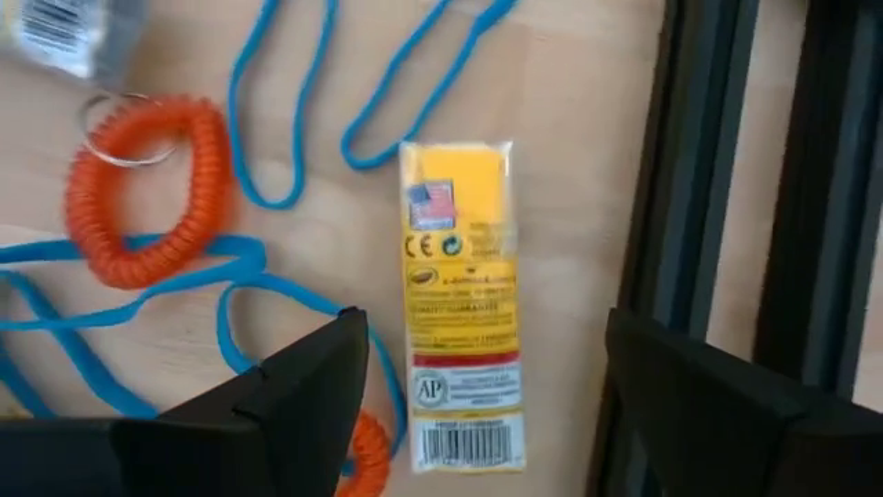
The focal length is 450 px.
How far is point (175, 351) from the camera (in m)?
0.13
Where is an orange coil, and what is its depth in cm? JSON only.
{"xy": [144, 187], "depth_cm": 13.2}
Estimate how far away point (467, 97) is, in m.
0.14
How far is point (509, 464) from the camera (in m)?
0.12
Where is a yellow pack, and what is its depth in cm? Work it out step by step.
Pixel: (457, 298)
Endpoints: (404, 310), (517, 305)
Apparent size = sqrt((517 - 404)^2 + (310 - 305)^2) = 113 px
Actual size ≈ 3.2 cm
Depth = focal length * actual size / apparent size = 450 * 3.2 / 113 = 12.7 cm
